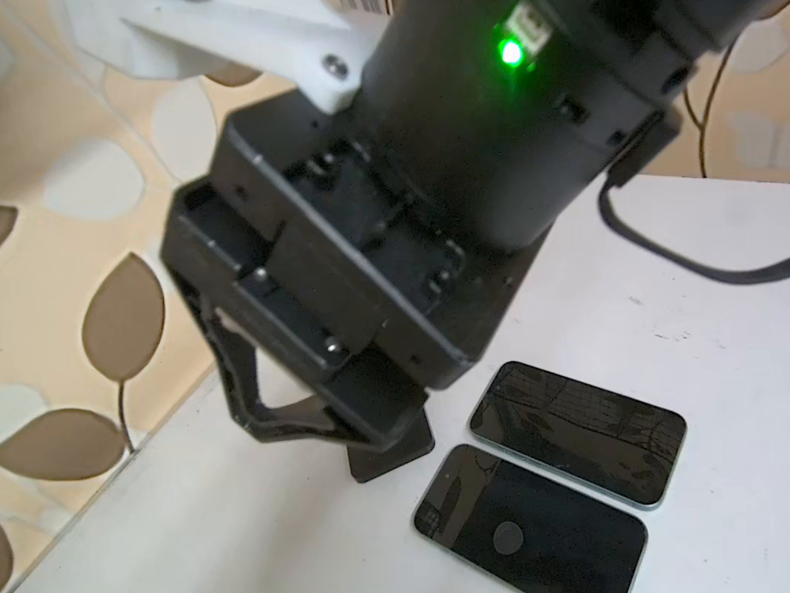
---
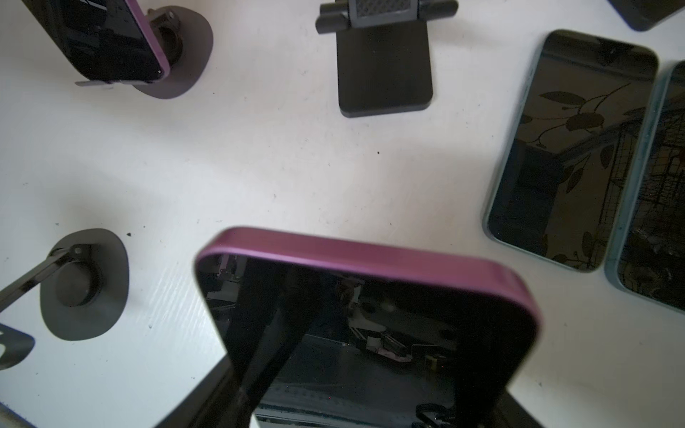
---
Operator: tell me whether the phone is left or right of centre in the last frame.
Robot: right
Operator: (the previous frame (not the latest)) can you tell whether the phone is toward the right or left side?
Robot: right
